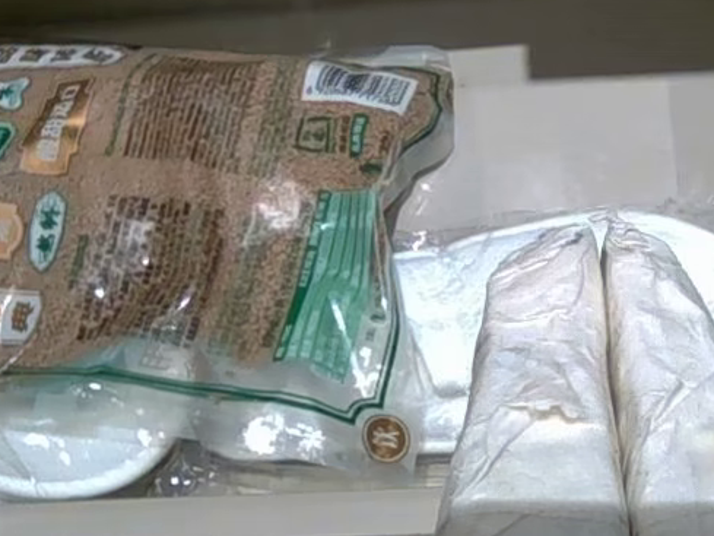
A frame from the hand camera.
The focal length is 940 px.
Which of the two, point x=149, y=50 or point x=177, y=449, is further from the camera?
Point x=149, y=50
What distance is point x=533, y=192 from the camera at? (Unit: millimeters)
494 millimeters
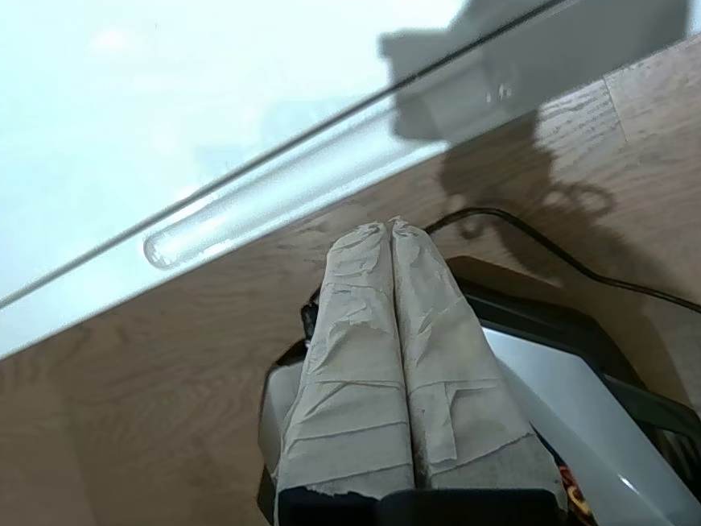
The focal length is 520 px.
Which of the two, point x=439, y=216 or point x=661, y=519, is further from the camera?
Point x=439, y=216
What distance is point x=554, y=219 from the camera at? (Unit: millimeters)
745 millimeters
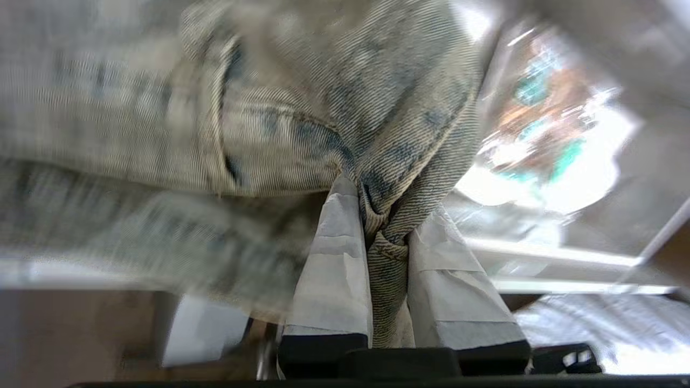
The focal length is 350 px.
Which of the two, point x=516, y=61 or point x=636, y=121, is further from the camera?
Point x=636, y=121
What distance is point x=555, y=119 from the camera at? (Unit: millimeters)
533 millimeters
